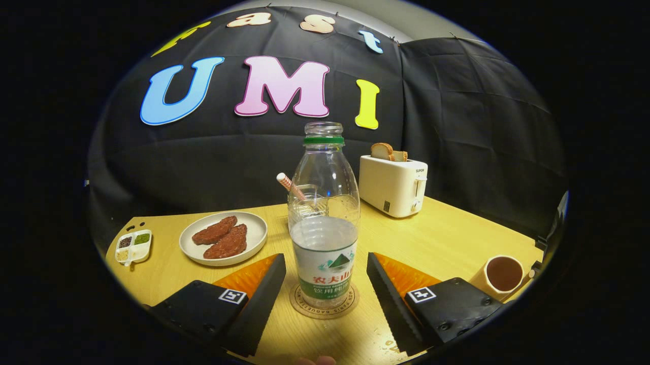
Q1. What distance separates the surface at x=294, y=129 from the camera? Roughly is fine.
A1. approximately 53cm

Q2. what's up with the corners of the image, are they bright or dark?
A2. dark, almost black

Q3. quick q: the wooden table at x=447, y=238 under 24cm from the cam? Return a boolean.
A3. false

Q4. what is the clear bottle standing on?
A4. a round coaster

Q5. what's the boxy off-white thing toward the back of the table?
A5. it's a toaster with slices of bread sticking out of the top.

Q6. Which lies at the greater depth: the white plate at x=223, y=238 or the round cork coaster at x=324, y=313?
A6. the white plate

